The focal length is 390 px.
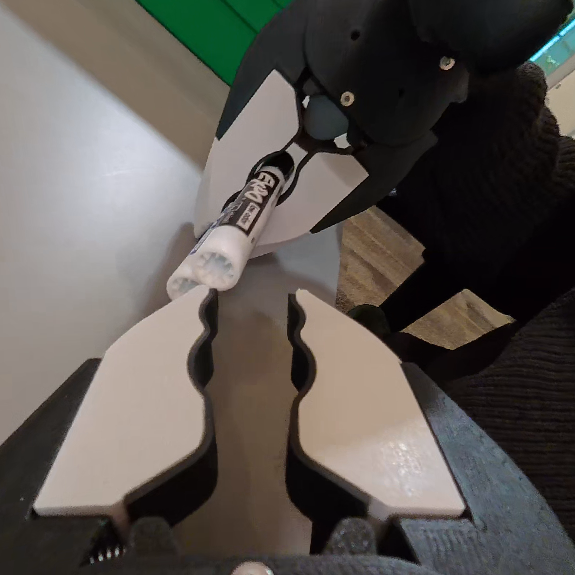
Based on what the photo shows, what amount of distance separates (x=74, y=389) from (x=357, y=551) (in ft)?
0.211

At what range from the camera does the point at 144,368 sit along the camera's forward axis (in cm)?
8.8

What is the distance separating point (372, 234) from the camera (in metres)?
2.215

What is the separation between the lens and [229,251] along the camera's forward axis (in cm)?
14.0

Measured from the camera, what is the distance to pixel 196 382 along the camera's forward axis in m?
0.093

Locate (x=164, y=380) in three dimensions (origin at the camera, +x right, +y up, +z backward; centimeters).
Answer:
(-2.8, -2.1, -8.4)

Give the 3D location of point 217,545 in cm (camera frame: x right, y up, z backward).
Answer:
(-2.9, -10.5, -14.8)

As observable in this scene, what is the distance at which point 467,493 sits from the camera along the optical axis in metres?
0.065

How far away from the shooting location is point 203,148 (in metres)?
0.297

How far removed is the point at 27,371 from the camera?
0.454 ft

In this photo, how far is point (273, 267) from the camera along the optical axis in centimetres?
27.3

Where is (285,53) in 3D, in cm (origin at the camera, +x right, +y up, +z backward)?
(-0.2, 10.2, -18.4)

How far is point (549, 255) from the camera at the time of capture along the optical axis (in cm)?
31.4
